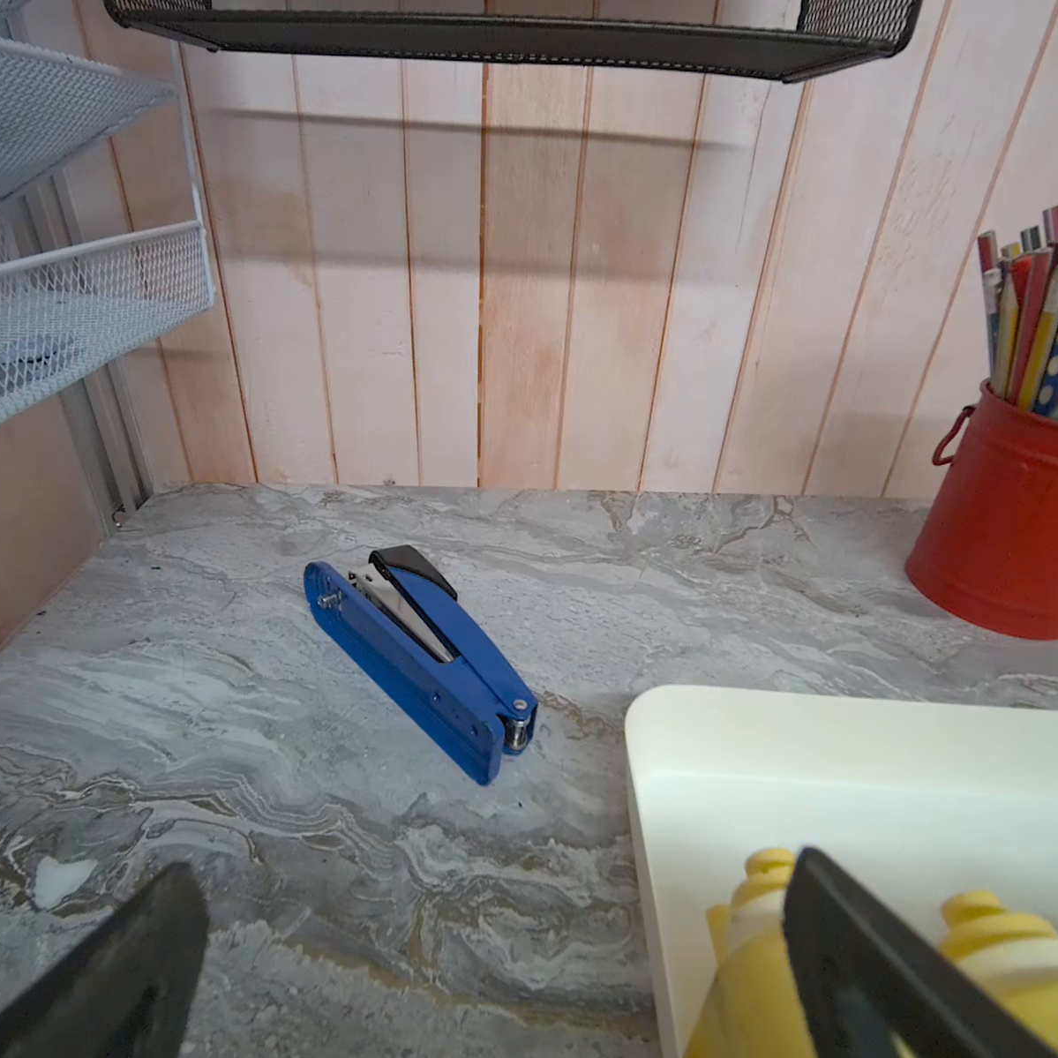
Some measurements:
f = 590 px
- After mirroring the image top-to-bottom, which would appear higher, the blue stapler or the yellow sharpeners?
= the yellow sharpeners
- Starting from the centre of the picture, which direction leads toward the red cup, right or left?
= right
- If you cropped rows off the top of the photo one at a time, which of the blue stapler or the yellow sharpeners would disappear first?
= the blue stapler
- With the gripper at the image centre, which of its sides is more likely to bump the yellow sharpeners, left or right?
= right
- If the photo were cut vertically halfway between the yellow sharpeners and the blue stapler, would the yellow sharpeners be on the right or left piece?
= right
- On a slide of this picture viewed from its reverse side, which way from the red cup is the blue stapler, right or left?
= right
